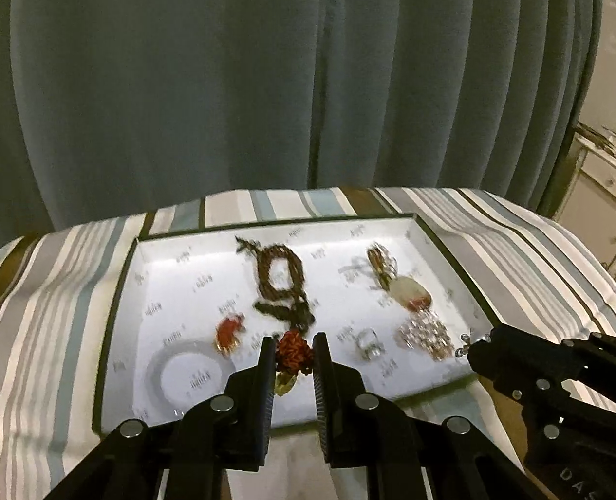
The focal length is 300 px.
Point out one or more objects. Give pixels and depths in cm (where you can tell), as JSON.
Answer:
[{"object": "stone pendant", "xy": [408, 293], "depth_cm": 27.8}, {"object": "brown bead necklace", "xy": [282, 282]}, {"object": "matching red earring", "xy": [229, 330], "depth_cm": 23.1}, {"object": "pale bangle", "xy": [187, 377]}, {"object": "white-lined tray", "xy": [428, 242], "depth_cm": 32.8}, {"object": "grey-green curtain", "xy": [243, 92], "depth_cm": 52.9}]

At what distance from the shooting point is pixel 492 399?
0.646ft

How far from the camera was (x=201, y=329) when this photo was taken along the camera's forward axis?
24.0cm

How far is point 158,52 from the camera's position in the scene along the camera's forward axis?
1.381 feet

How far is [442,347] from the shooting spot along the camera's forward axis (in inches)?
9.27

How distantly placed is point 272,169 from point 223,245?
392 millimetres

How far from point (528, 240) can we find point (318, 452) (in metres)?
0.467

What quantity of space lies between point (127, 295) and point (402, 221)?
1.035 ft

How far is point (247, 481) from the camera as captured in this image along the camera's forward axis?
0.479 feet

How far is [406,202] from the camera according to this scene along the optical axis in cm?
47.7

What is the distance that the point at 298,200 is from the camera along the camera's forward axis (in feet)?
1.443

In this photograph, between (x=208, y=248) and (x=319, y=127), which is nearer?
(x=208, y=248)

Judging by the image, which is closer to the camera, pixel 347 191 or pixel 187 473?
pixel 187 473

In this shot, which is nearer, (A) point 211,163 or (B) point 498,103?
(A) point 211,163

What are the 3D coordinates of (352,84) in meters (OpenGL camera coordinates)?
(0.100, 0.368, -0.583)

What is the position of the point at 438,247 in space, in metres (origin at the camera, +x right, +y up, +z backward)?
(0.146, 0.005, -0.313)

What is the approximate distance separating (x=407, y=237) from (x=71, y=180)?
27.17 inches

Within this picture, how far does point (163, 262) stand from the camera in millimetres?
302
